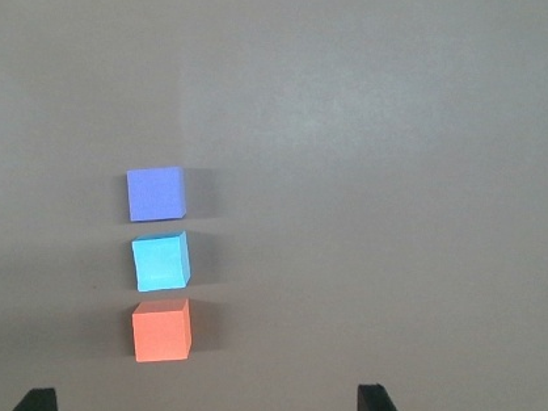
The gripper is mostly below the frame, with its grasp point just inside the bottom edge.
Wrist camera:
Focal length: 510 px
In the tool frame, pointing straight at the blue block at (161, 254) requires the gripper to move down.
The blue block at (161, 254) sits 44.6 centimeters from the gripper's fingertips.
